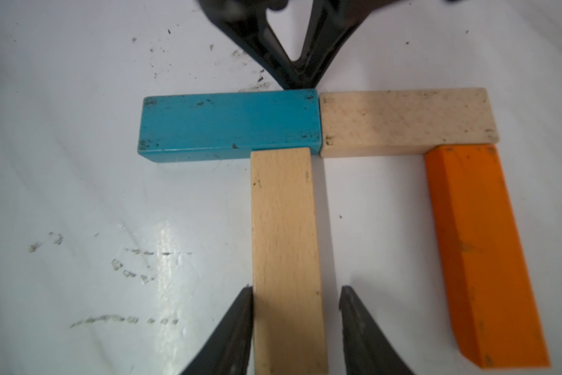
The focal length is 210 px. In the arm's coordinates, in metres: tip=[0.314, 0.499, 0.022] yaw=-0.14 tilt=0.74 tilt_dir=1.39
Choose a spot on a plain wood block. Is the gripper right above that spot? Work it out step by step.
Plain wood block: at (286, 254)
Where the gripper would land: (296, 301)
Offset right in the picture: about -0.005 m
Offset up in the picture: about 0.020 m
Picture right, in the arm's axes = (cos(yaw), sin(yaw)) = (cos(-0.14), sin(-0.14)) = (0.990, -0.140)
Picture up, in the arm's axes = (-sin(yaw), cos(yaw)) = (0.140, 0.990)
Move = offset right * picture right + offset up * picture up = -0.005 * (0.990, -0.140) + 0.020 * (0.140, 0.990) = (-0.002, 0.021) m
Target = tip + move = (0.314, 0.499) + (-0.002, 0.021) = (0.312, 0.520) m
Distance to move = sqrt((-0.002)^2 + 0.021^2) = 0.021 m
Lined up (within 0.02 m)? 0.021 >= 0.02, so no
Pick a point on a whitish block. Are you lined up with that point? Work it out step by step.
Whitish block: at (406, 122)
Where the gripper would land: (296, 301)
Offset right in the picture: about 0.054 m
Offset up in the picture: about 0.079 m
Picture right, in the arm's axes = (cos(yaw), sin(yaw)) = (cos(-0.14), sin(-0.14)) = (0.990, -0.140)
Picture up, in the arm's axes = (-sin(yaw), cos(yaw)) = (0.140, 0.990)
Move = offset right * picture right + offset up * picture up = 0.054 * (0.990, -0.140) + 0.079 * (0.140, 0.990) = (0.065, 0.071) m
Target = tip + move = (0.314, 0.499) + (0.065, 0.071) = (0.379, 0.570) m
Distance to move = sqrt(0.065^2 + 0.071^2) = 0.096 m
Lined up (within 0.02 m)? 0.096 >= 0.02, so no
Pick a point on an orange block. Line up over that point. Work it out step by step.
Orange block: at (484, 254)
Where the gripper would land: (296, 301)
Offset right in the picture: about 0.083 m
Offset up in the picture: about 0.020 m
Picture right, in the arm's axes = (cos(yaw), sin(yaw)) = (cos(-0.14), sin(-0.14)) = (0.990, -0.140)
Picture up, in the arm's axes = (-sin(yaw), cos(yaw)) = (0.140, 0.990)
Move = offset right * picture right + offset up * picture up = 0.083 * (0.990, -0.140) + 0.020 * (0.140, 0.990) = (0.085, 0.008) m
Target = tip + move = (0.314, 0.499) + (0.085, 0.008) = (0.399, 0.507) m
Distance to move = sqrt(0.085^2 + 0.008^2) = 0.085 m
Lined up before moving (within 0.02 m)? 0.085 >= 0.02, so no
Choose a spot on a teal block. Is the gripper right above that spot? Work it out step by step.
Teal block: at (229, 125)
Where the gripper would land: (296, 301)
Offset right in the picture: about -0.034 m
Offset up in the picture: about 0.075 m
Picture right, in the arm's axes = (cos(yaw), sin(yaw)) = (cos(-0.14), sin(-0.14)) = (0.990, -0.140)
Picture up, in the arm's axes = (-sin(yaw), cos(yaw)) = (0.140, 0.990)
Move = offset right * picture right + offset up * picture up = -0.034 * (0.990, -0.140) + 0.075 * (0.140, 0.990) = (-0.023, 0.079) m
Target = tip + move = (0.314, 0.499) + (-0.023, 0.079) = (0.291, 0.578) m
Distance to move = sqrt((-0.023)^2 + 0.079^2) = 0.082 m
Lined up (within 0.02 m)? 0.082 >= 0.02, so no
